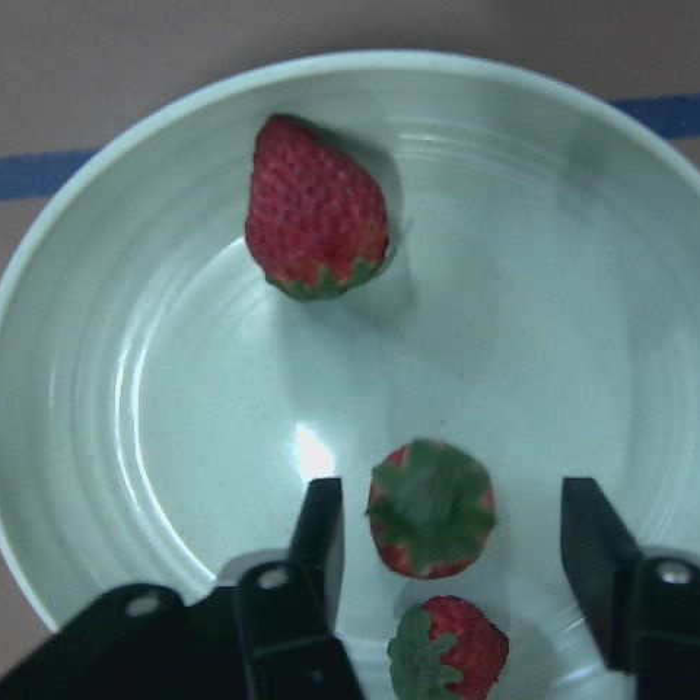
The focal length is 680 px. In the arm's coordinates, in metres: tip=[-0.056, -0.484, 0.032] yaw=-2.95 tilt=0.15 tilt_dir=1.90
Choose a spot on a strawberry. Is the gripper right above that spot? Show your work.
Strawberry: pixel (317, 210)
Going straight down, the gripper lands at: (448, 465)
Offset right in the picture ~ -0.027 m
Offset up in the picture ~ 0.069 m
Picture right, in the arm's axes = (cos(yaw), sin(yaw)) = (cos(-2.95), sin(-2.95)) = (-0.982, -0.190)
Picture up, in the arm's axes = (-sin(yaw), cos(yaw)) = (0.190, -0.982)
Move = offset right * picture right + offset up * picture up = -0.027 * (-0.982, -0.190) + 0.069 * (0.190, -0.982) = (0.040, -0.063) m
Target = tip + move = (-0.056, -0.484) + (0.040, -0.063) = (-0.016, -0.547) m
Distance to move = sqrt(0.040**2 + (-0.063)**2) = 0.075 m
Lined up (within 0.02 m)? 0.075 >= 0.02, so no
